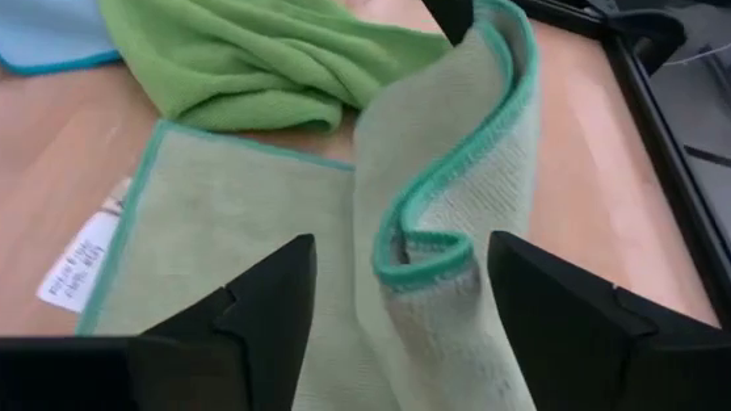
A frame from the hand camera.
Q1. how far in front of the tool tip is the cloth at pixel (251, 55), along the approach
1. 19.7 cm 2. 13.1 cm
A1. 1

Q2. From the hand camera, give the small white label at pixel (64, 288)'s vertical offset from the gripper centerline.
1. down: 6.3 cm 2. up: 6.3 cm
A2. 1

Q3. If I want the fingers aimed exactly at the cloth at pixel (251, 55), how do I shift them without going forward?
1. left: 8.3 cm, down: 3.2 cm 2. right: 8.3 cm, down: 3.2 cm 3. left: 8.3 cm, up: 3.2 cm 4. right: 8.3 cm, up: 3.2 cm
A3. 3

Q4. How far to go forward till I'm level with the small white label at pixel (64, 288)?
1. 7.2 cm 2. 15.6 cm 3. 10.6 cm 4. 4.9 cm
A4. 1

Q5. With respect to the gripper, is the small white label at pixel (64, 288) located on the left or on the right?
1. left 2. right
A5. 1

